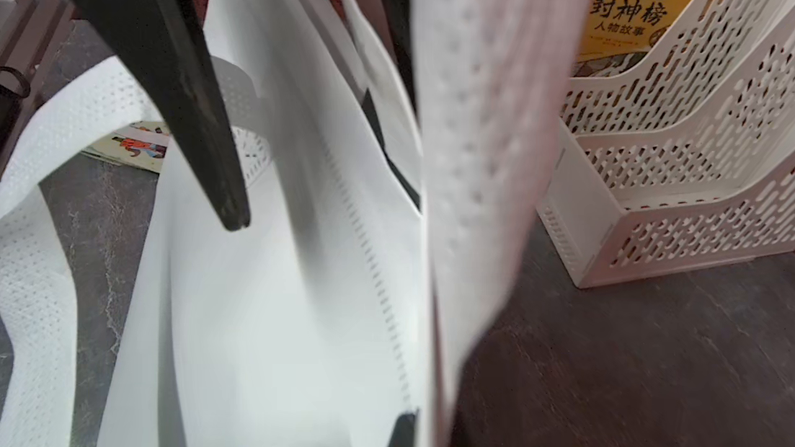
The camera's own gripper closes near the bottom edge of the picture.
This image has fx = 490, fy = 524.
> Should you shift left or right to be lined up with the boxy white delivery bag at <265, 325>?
left
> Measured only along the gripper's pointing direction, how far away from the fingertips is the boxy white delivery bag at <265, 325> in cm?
approximately 4.7 cm
